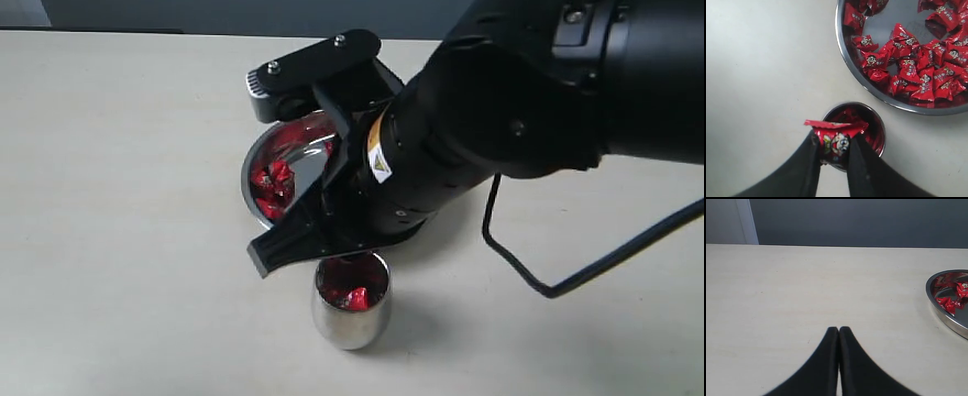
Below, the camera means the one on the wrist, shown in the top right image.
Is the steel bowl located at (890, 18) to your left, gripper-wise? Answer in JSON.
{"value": false}
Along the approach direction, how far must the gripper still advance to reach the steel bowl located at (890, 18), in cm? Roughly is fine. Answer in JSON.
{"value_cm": 21}
